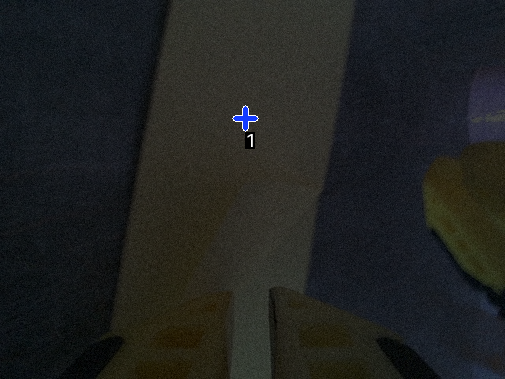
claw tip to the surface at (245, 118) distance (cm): 6.9
